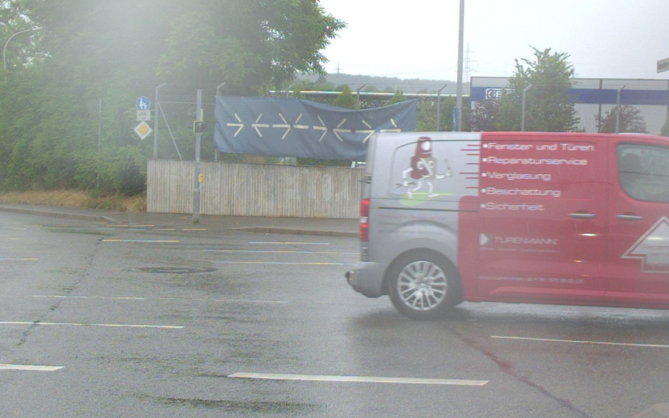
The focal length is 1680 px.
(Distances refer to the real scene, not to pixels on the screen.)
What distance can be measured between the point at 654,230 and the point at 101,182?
4588cm

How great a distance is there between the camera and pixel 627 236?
1573cm

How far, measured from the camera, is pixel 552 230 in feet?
52.1

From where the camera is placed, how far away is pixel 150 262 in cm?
2529

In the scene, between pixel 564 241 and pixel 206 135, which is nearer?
pixel 564 241

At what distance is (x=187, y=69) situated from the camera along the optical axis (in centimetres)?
4813

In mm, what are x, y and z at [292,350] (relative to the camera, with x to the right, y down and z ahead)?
(-337, 1136, 13625)

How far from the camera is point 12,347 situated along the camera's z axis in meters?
13.6

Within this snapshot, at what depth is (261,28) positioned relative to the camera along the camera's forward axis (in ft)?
165

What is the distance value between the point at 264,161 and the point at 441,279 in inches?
1114

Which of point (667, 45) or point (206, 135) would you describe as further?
point (206, 135)

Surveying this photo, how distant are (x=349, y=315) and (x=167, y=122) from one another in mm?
31580

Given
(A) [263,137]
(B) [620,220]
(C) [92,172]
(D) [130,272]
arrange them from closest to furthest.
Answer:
(B) [620,220] < (D) [130,272] < (A) [263,137] < (C) [92,172]

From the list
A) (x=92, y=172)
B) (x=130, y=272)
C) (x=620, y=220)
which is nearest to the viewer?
(x=620, y=220)

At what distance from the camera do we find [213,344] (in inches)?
554

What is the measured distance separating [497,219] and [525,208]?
0.29m

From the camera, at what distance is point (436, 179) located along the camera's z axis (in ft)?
53.0

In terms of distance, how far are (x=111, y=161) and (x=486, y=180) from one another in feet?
137

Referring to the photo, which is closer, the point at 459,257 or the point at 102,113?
the point at 459,257

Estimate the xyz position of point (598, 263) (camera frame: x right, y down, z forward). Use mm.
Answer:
(2475, 512, 15797)

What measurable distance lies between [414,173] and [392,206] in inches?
15.0

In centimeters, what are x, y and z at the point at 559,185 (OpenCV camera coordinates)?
(213, -22, 1590)

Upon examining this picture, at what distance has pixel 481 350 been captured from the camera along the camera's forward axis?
13.7 m
